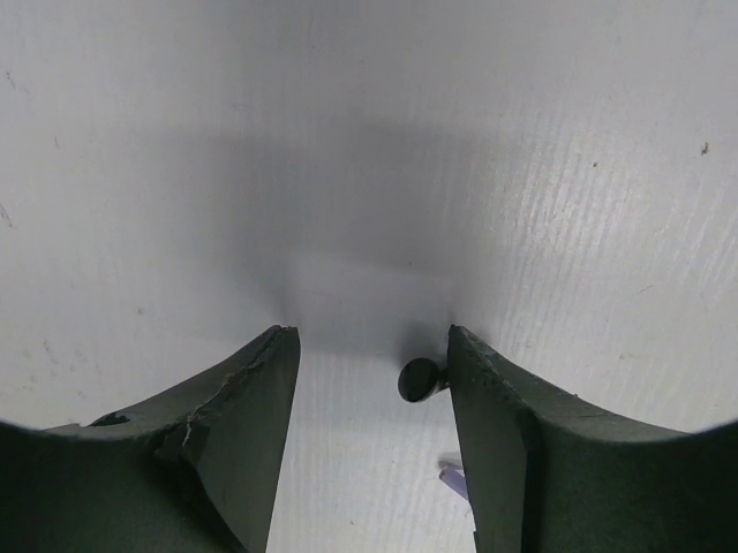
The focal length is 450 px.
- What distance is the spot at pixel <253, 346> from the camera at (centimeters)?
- Somewhere near 12.1 centimeters.
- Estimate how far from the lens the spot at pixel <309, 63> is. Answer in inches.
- 5.0 inches.
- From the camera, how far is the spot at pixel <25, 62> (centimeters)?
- 13.4 centimeters, roughly.
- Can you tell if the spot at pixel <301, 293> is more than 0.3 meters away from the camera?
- no
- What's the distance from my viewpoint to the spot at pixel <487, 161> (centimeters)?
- I'd estimate 13.2 centimeters.
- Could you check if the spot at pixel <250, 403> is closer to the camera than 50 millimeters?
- no
